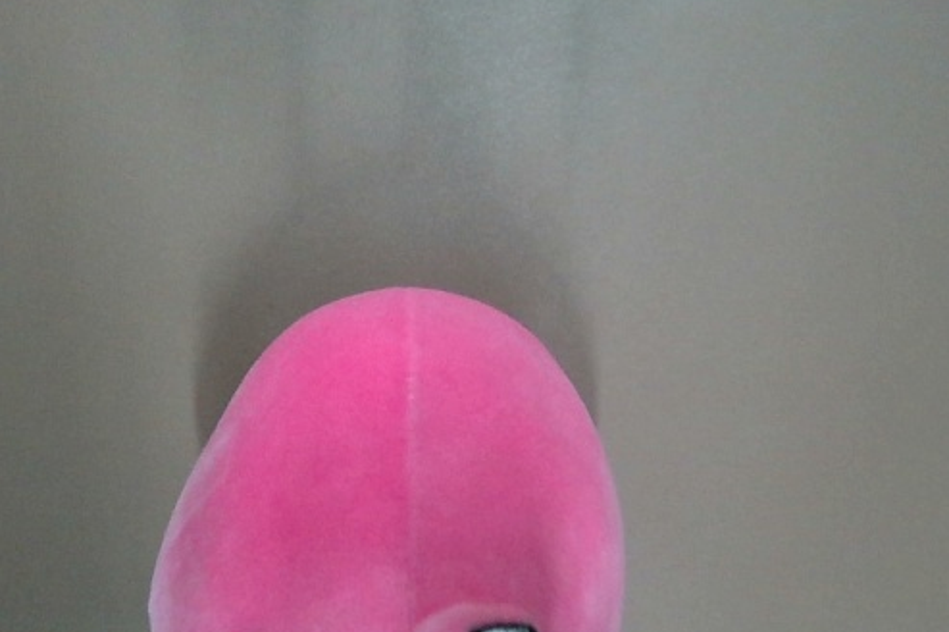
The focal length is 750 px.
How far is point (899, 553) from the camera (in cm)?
33.3
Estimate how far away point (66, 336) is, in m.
0.28
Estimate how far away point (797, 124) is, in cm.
27.2
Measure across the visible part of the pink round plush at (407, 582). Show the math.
Actual size ≈ 12.2 cm
Edge pixels: (153, 582), (622, 582)
Size in pixels = 622 - 153 = 469 px
